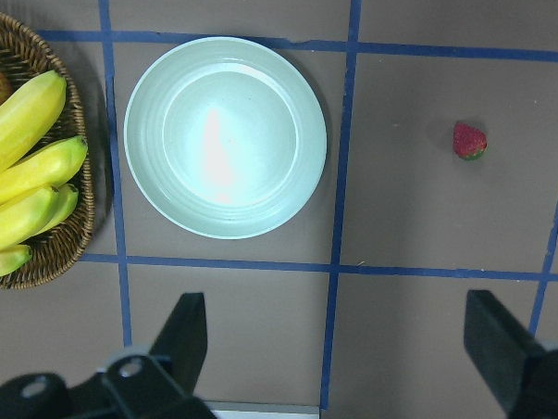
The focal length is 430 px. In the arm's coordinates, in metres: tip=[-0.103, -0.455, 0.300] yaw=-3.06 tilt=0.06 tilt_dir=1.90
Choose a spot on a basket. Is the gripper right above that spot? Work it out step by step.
Basket: at (28, 57)
Going straight down, the gripper lands at: (317, 160)
Error right in the image ≈ -0.273 m
Error up in the image ≈ 0.105 m
Image right, in the arm's axes = (cos(yaw), sin(yaw)) = (cos(-3.06), sin(-3.06)) = (-0.997, -0.082)
Image up, in the arm's axes = (-sin(yaw), cos(yaw)) = (0.082, -0.997)
Move = error right * image right + error up * image up = -0.273 * (-0.997, -0.082) + 0.105 * (0.082, -0.997) = (0.281, -0.082) m
New position = tip + move = (-0.103, -0.455) + (0.281, -0.082) = (0.178, -0.537) m
Length of the move = sqrt(0.281^2 + (-0.082)^2) = 0.293 m
Lined up (within 0.02 m)? 0.293 >= 0.02, so no
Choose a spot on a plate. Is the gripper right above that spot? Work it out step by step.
Plate: at (225, 133)
Going straight down, the gripper lands at: (317, 160)
Error right in the image ≈ -0.092 m
Error up in the image ≈ 0.027 m
Image right, in the arm's axes = (cos(yaw), sin(yaw)) = (cos(-3.06), sin(-3.06)) = (-0.997, -0.082)
Image up, in the arm's axes = (-sin(yaw), cos(yaw)) = (0.082, -0.997)
Move = error right * image right + error up * image up = -0.092 * (-0.997, -0.082) + 0.027 * (0.082, -0.997) = (0.094, -0.019) m
New position = tip + move = (-0.103, -0.455) + (0.094, -0.019) = (-0.009, -0.474) m
Length of the move = sqrt(0.094^2 + (-0.019)^2) = 0.096 m
Lined up (within 0.02 m)? 0.096 >= 0.02, so no
